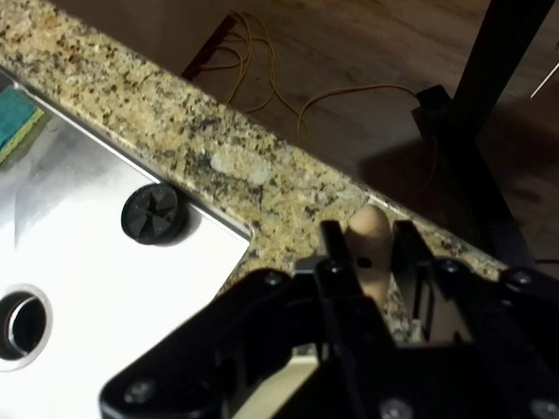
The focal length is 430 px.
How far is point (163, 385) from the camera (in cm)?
8.3
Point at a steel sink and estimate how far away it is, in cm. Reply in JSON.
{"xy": [110, 280], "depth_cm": 58.0}
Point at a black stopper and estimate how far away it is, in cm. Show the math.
Pixel: (152, 213)
Edges: (121, 213), (187, 213)
Size in the image = 187 - 121 = 66 px
Physical size ≈ 8.8 cm
Depth = focal length · physical size / size in the image = 430 · 8.8 / 66 = 57.3 cm
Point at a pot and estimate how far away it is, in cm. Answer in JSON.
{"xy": [279, 388], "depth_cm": 32.5}
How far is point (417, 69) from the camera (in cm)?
135.0
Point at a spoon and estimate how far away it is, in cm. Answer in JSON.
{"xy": [370, 230], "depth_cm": 16.2}
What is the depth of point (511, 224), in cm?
111.0
